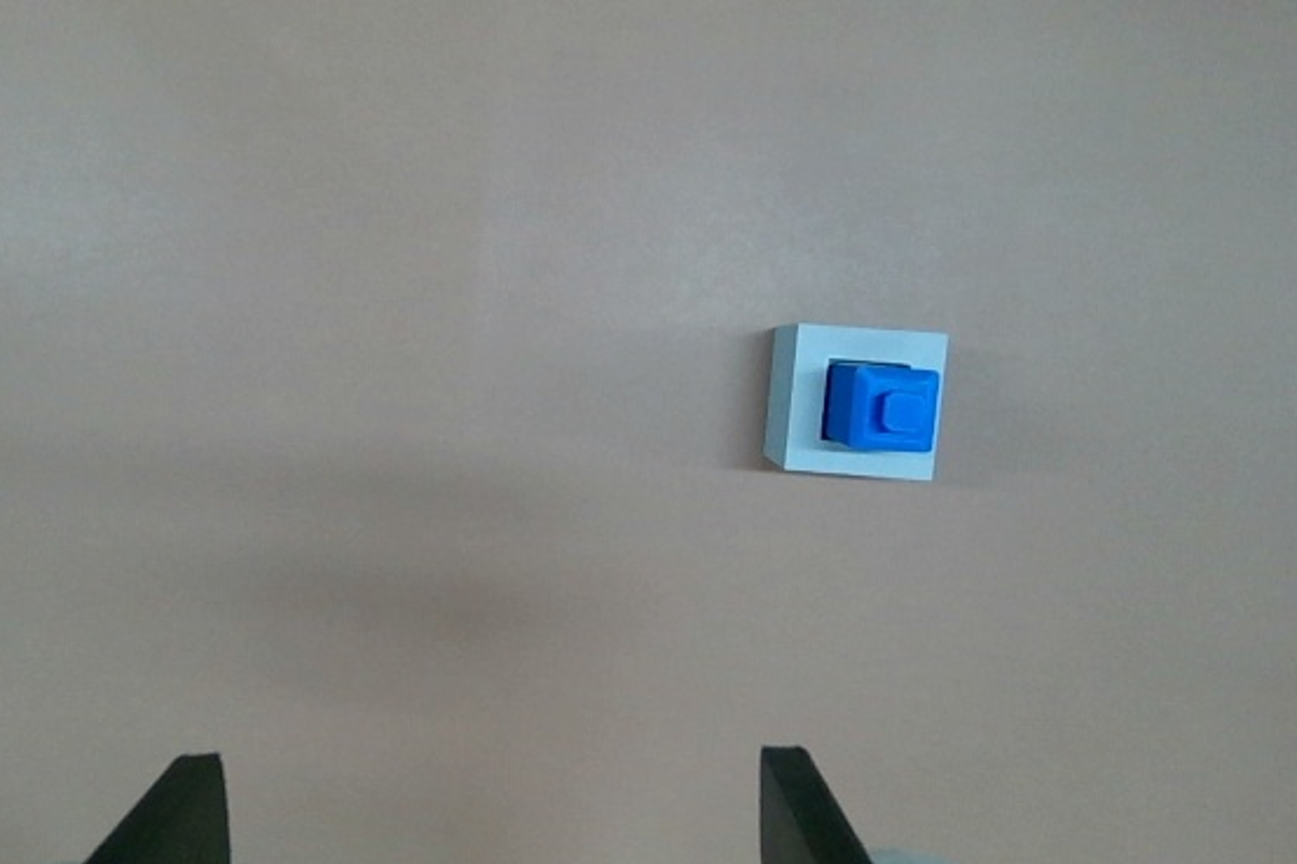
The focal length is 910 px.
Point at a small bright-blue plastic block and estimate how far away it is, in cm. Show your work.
Location: (879, 403)
Endpoints: (825, 402), (934, 411)
Span in pixels = √((934 − 825)² + (411 − 402)²) = 109 px
Actual span ≈ 6.3 cm
Depth = focal length × actual span / span in pixels = 910 × 6.3 / 109 = 52.6 cm
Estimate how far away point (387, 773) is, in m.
0.674
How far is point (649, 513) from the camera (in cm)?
64.5
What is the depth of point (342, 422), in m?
0.651
